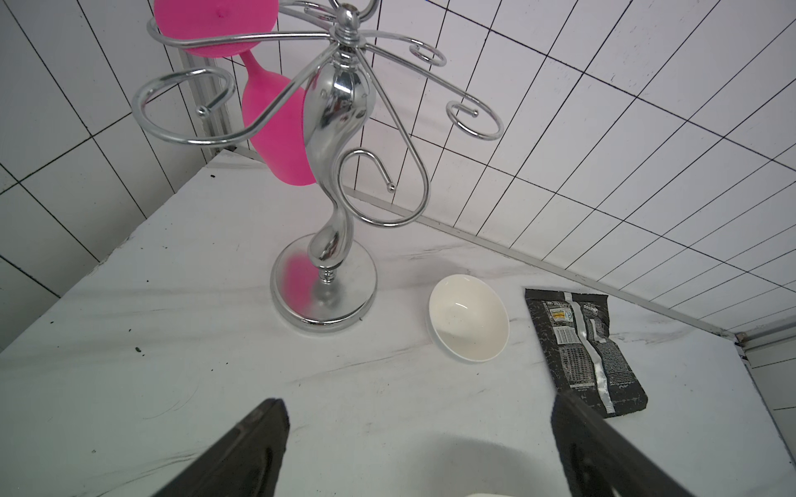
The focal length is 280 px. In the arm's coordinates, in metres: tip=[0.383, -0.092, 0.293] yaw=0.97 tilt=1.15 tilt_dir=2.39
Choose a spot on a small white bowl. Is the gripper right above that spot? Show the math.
Small white bowl: pixel (469, 318)
Going straight down, the gripper lands at: (335, 456)
Error right in the picture ≈ 0.172 m
Error up in the picture ≈ 0.163 m
Picture right, in the arm's axes = (cos(yaw), sin(yaw)) = (cos(0.97), sin(0.97)) = (0.565, 0.825)
Picture up, in the arm's axes = (-sin(yaw), cos(yaw)) = (-0.825, 0.565)
Move = error right × picture right + error up × picture up = 0.172 × (0.565, 0.825) + 0.163 × (-0.825, 0.565) = (-0.037, 0.234) m
Target = tip + move = (0.383, -0.092) + (-0.037, 0.234) = (0.346, 0.142) m
Length of the move = √((-0.037)² + 0.234²) = 0.237 m
Lined up (within 0.02 m)? 0.237 ≥ 0.02, so no
